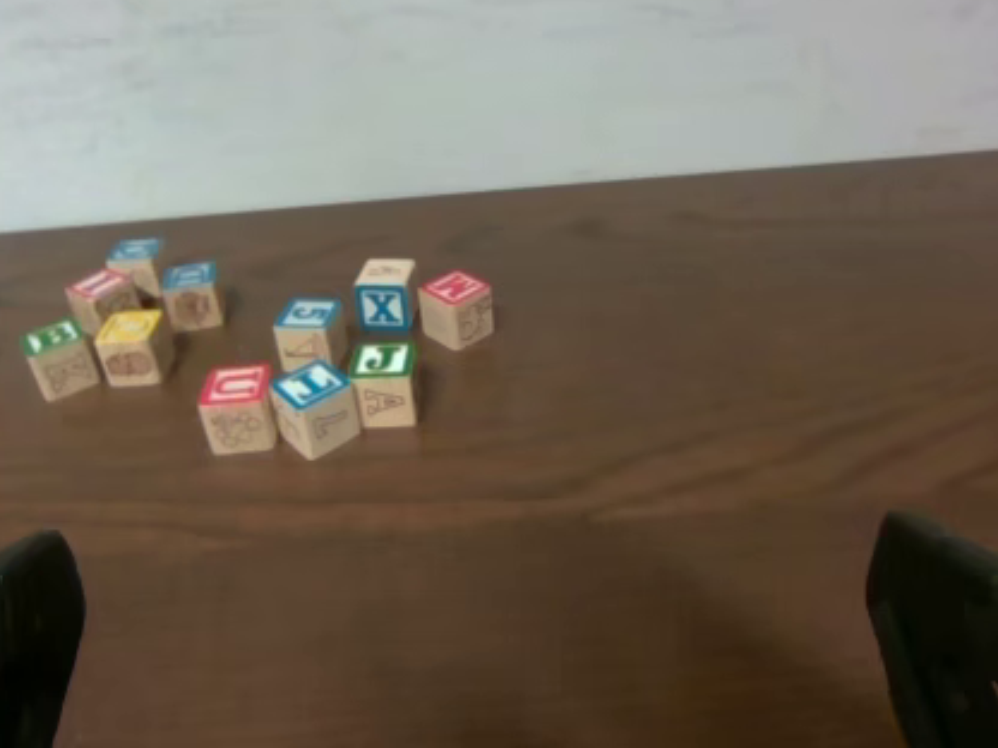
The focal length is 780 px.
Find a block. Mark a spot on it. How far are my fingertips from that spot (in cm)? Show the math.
Where the fingertips would meet: pixel (456, 598), depth ≈ 9.5 cm
Block: pixel (313, 391), depth ≈ 35.8 cm
Forward = object depth - fingertip depth = 35.8 - 9.5 = 26.3 cm
Right of the fingertips ≈ -6.6 cm
Down from the fingertips ≈ 0.2 cm
Total distance = √(forward² + right² + down²) = √(26.3² + (-6.6)² + 0.2²) = 27.1 cm
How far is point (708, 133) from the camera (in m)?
0.602
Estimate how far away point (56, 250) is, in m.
0.592
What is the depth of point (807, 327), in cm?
42.5
